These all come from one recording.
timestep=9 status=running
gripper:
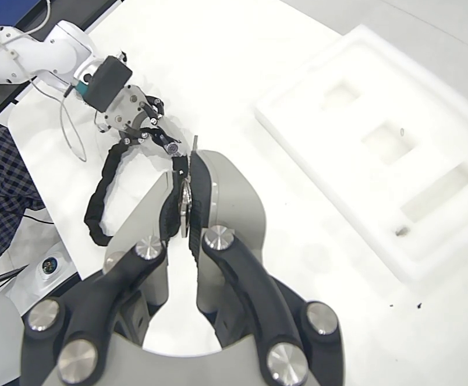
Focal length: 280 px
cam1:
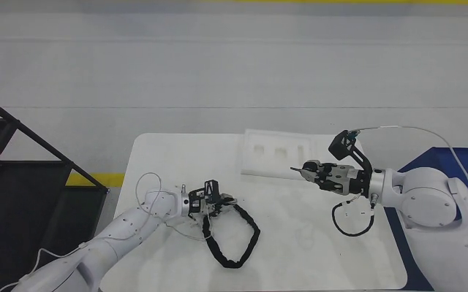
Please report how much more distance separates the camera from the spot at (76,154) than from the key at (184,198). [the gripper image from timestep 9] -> 0.401 m
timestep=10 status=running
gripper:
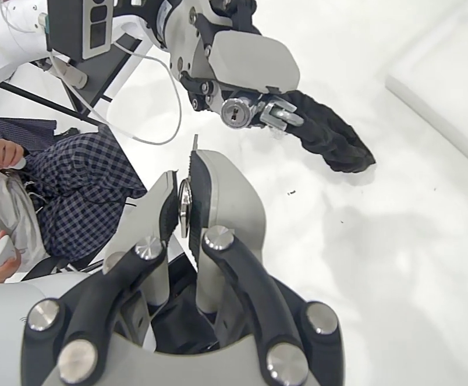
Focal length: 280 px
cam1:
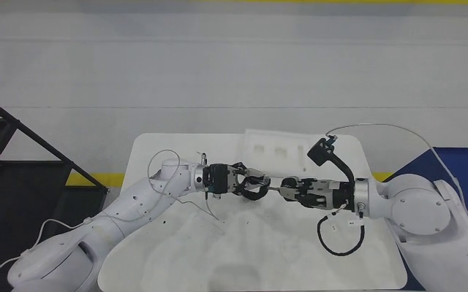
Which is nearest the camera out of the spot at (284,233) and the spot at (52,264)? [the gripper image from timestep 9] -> the spot at (284,233)
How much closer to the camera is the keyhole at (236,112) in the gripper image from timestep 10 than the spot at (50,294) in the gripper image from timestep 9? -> 0.572 m
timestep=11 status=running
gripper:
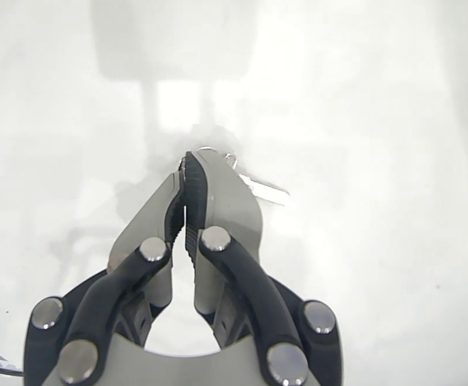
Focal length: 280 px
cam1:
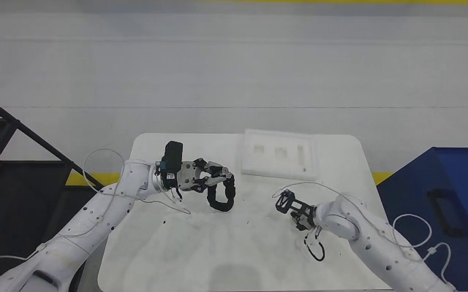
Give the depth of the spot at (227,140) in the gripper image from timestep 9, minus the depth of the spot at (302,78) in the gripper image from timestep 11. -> 0.333 m
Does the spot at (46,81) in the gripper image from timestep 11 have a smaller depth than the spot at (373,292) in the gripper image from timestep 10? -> yes
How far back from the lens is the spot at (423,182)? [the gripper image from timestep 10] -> 0.372 m
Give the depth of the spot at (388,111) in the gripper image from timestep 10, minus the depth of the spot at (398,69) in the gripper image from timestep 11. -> 0.262 m
